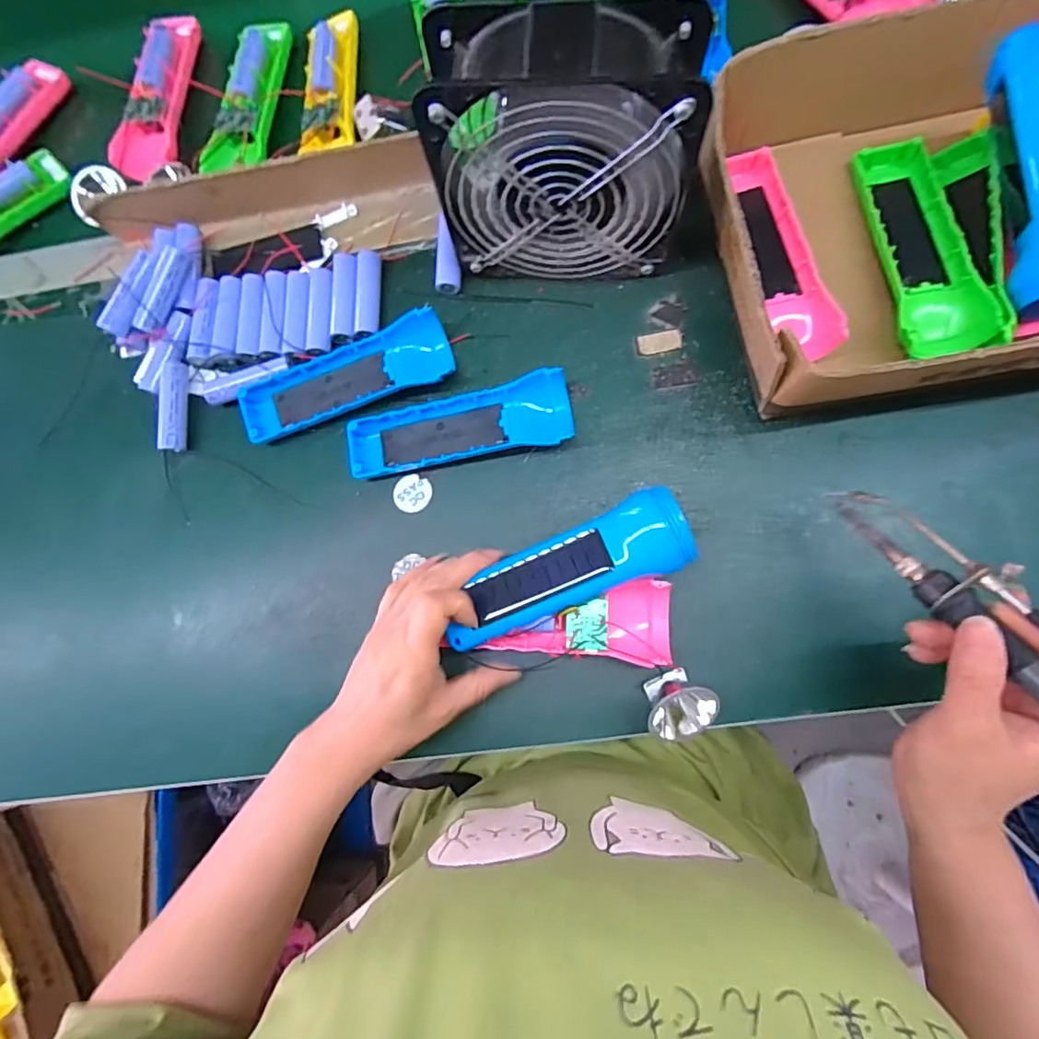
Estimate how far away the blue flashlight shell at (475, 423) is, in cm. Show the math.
Endpoints: (347, 444), (571, 403)
Actual span ≈ 16.0 cm
Span in the image = √((571 − 347)² + (444 − 403)²) = 228 px
Focal length ≈ 540 px
Depth = focal length × actual span / span in the image = 540 × 16.0 / 228 = 37.9 cm
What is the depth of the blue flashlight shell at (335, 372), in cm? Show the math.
Endpoints: (240, 412), (447, 338)
Actual span ≈ 16.0 cm
Span in the image = √((447 − 240)² + (412 − 338)²) = 220 px
Depth = focal length × actual span / span in the image = 540 × 16.0 / 220 = 39.3 cm
